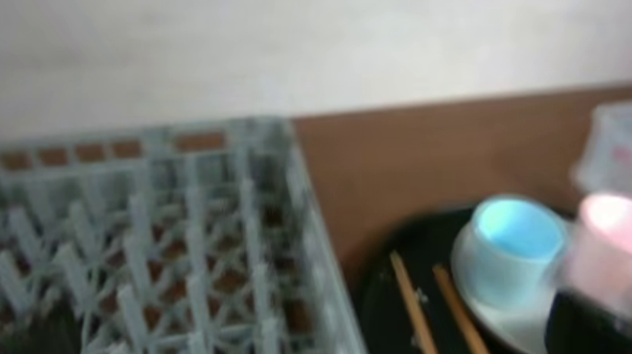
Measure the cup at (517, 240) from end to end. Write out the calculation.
Actual size ≈ 10.4 cm
Edge pixels: (515, 306), (519, 198)
Apparent size = √((519 − 515)² + (306 − 198)²) = 108 px
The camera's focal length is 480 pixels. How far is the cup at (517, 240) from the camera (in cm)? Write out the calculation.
Distance from the camera = focal length × actual size / apparent size = 480 × 10.4 / 108 = 46.2 cm
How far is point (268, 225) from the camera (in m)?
0.560
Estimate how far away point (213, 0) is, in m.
0.617
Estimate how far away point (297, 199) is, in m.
0.483
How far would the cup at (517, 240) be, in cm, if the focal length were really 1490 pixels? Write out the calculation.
Distance from the camera = focal length × actual size / apparent size = 1490 × 10.4 / 108 = 143.5 cm
